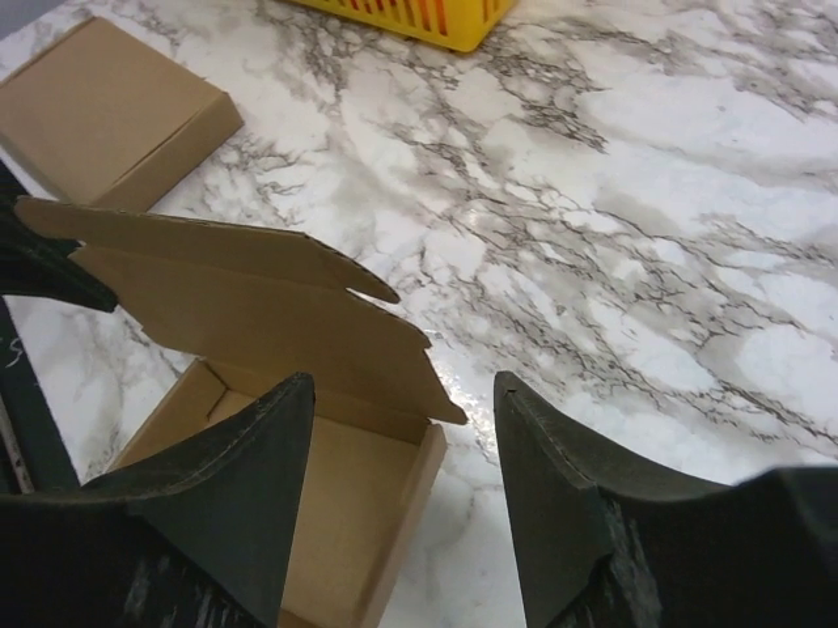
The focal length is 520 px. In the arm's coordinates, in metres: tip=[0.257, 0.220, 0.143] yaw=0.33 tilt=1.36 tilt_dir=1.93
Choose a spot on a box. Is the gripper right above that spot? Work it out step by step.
Box: pixel (106, 121)
Going straight down, the gripper lands at: (430, 435)
Offset right in the picture ≈ -0.249 m
Offset up in the picture ≈ 0.263 m
Picture right, in the arm's axes = (cos(yaw), sin(yaw)) = (cos(0.33), sin(0.33)) = (0.946, 0.324)
Picture up, in the arm's axes = (-sin(yaw), cos(yaw)) = (-0.324, 0.946)
Move = offset right · picture right + offset up · picture up = -0.249 · (0.946, 0.324) + 0.263 · (-0.324, 0.946) = (-0.321, 0.168) m
New position = tip + move = (0.257, 0.220) + (-0.321, 0.168) = (-0.064, 0.388) m
Length of the move = √((-0.321)² + 0.168²) = 0.362 m
Lined up (within 0.02 m)? 0.362 ≥ 0.02, so no
